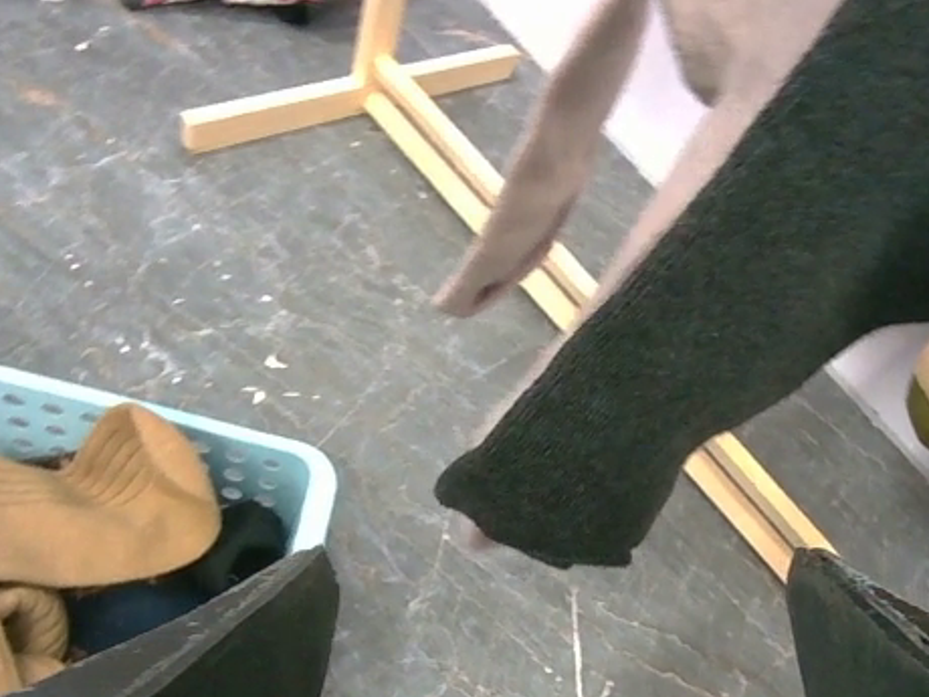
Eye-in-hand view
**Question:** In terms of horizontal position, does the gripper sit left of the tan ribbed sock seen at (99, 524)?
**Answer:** no

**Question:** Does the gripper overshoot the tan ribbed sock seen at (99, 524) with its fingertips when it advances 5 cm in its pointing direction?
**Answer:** no

